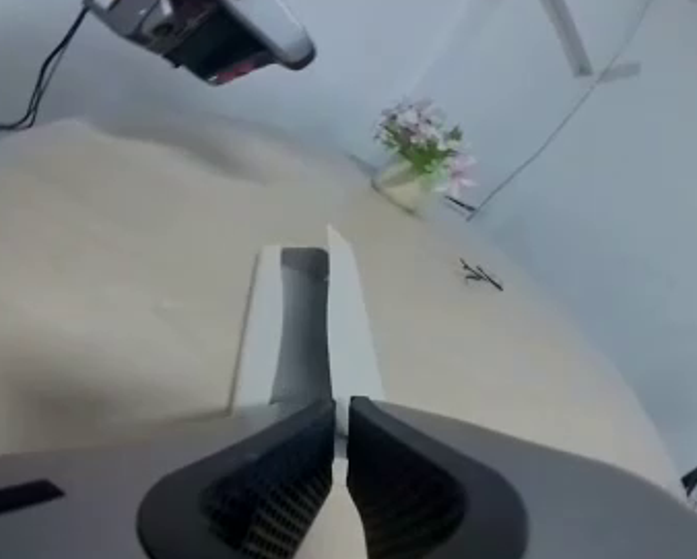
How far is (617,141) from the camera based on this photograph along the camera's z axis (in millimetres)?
974

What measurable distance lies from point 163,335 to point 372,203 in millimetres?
399

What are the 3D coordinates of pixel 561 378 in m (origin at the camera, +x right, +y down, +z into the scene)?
(0.295, 0.144, 0.380)

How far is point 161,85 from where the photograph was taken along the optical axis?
55.3cm

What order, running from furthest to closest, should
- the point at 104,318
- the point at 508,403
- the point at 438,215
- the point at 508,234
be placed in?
the point at 508,234
the point at 438,215
the point at 508,403
the point at 104,318

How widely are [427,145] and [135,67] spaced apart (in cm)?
62.6

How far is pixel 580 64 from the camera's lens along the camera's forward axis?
927 mm

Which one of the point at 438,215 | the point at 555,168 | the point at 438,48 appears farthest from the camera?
the point at 555,168

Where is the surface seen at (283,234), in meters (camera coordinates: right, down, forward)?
(-0.063, -0.044, 0.297)

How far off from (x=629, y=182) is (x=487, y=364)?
1.27 m

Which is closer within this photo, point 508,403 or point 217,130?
point 508,403

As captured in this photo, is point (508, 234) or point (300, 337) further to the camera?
point (508, 234)

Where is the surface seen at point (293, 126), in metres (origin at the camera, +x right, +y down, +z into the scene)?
(-0.156, -0.428, 0.808)

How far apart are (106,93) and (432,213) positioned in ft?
2.51

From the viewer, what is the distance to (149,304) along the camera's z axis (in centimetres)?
16.8

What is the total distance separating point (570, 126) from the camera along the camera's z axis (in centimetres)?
109.4

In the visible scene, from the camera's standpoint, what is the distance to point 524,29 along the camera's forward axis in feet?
2.41

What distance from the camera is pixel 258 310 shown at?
200mm

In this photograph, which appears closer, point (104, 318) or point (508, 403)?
point (104, 318)

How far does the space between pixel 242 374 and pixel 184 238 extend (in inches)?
4.74

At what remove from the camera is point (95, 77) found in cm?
46.9

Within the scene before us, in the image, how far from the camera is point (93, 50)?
1.399 feet

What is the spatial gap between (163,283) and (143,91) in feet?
2.11
